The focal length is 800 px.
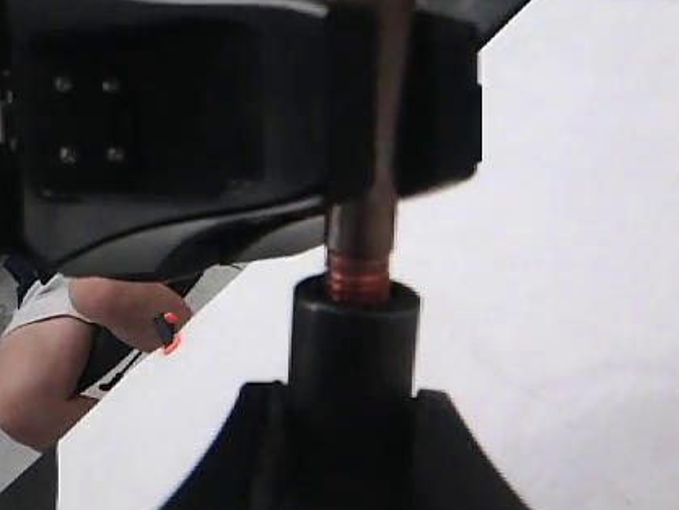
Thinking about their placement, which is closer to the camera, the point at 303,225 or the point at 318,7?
the point at 318,7

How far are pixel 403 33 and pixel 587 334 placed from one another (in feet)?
1.070

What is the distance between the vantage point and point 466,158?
0.102m

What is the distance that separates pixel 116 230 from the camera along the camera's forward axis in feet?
0.417

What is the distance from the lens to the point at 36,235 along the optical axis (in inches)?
5.42

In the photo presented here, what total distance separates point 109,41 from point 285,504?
0.248ft

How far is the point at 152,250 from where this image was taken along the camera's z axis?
13.8 cm

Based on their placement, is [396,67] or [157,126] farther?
[157,126]

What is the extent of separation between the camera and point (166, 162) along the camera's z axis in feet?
0.401

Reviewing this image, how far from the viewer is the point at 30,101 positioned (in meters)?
0.131

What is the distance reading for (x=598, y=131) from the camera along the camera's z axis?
1.656ft

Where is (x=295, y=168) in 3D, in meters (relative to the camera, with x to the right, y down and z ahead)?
(-0.005, -0.011, 0.098)

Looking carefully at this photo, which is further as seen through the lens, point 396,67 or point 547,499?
point 547,499

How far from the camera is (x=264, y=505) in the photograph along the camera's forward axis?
0.318 feet

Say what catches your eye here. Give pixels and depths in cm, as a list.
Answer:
- black sleeve [350, 401]: 10.7 cm

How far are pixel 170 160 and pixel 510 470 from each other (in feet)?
0.955

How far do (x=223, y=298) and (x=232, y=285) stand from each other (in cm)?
1.5

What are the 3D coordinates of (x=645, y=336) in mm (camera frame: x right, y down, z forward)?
(142, 38, 370)
